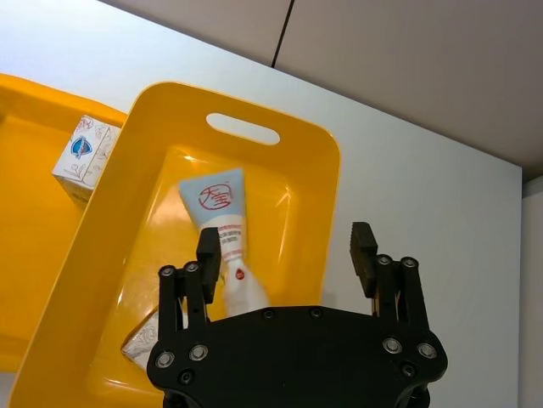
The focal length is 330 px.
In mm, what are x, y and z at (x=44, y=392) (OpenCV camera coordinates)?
(-173, 143, 250)

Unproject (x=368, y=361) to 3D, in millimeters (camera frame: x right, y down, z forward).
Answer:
(31, 51, 106)

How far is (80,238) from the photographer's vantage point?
0.845ft

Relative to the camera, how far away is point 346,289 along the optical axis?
1.356 feet

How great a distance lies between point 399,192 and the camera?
46.4 cm

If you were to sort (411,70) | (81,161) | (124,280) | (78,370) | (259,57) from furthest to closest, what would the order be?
(259,57) → (411,70) → (124,280) → (78,370) → (81,161)

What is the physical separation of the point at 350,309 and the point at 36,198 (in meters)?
0.377

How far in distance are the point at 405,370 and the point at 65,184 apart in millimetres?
295

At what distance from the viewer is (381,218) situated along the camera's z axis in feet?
1.469

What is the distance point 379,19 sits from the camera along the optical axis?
0.360 meters

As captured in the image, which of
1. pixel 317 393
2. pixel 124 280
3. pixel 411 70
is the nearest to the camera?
pixel 317 393

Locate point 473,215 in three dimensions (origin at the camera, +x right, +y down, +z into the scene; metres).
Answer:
(0.295, 0.018, 0.485)

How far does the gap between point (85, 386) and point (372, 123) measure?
1.527ft

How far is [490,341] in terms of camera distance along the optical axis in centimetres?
44.4

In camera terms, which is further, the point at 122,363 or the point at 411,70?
the point at 411,70

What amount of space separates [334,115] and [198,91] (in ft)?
0.763

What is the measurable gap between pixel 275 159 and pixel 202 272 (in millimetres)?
246

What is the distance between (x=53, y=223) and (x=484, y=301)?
0.546 m

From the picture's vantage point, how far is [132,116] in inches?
11.46

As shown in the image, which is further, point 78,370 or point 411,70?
point 411,70

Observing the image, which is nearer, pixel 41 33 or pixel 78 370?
pixel 78 370

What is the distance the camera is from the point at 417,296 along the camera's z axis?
0.139 meters

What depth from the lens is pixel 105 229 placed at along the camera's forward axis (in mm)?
300
